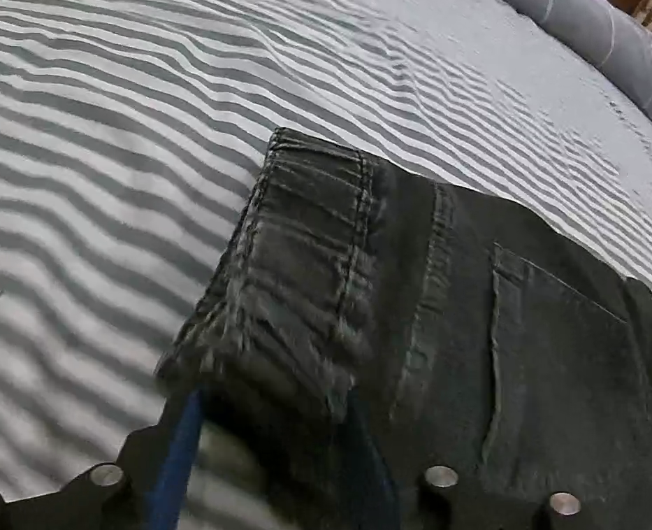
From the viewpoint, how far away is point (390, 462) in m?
0.083

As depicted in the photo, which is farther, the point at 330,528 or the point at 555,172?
the point at 555,172

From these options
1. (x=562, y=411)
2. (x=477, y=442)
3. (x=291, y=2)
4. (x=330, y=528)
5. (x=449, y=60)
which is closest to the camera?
(x=330, y=528)

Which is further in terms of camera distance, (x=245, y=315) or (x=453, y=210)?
(x=453, y=210)

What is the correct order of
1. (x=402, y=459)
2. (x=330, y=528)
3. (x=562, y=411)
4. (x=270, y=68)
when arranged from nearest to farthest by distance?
1. (x=402, y=459)
2. (x=330, y=528)
3. (x=562, y=411)
4. (x=270, y=68)

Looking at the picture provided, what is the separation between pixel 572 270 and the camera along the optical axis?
0.228 m

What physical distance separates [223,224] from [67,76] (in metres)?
0.137

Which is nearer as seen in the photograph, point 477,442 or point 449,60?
point 477,442

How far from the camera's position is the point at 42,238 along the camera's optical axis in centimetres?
14.6

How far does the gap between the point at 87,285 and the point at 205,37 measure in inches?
7.90

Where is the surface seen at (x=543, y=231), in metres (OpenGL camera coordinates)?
(0.132, 0.021, -0.235)

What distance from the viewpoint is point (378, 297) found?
168 millimetres

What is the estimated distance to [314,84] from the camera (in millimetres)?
269

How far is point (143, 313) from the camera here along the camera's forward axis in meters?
0.150

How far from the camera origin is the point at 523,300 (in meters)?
0.203

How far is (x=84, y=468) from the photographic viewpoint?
0.113 m

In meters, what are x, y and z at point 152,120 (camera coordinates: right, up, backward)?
(-0.088, 0.076, -0.200)

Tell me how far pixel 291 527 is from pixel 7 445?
105 mm

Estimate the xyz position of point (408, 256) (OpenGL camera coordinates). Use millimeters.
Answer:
(36, 4, -183)

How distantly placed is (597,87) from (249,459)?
914 mm

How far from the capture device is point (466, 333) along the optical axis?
0.584 feet

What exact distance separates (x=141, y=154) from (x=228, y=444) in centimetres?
13.8

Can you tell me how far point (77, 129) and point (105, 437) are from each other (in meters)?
0.149
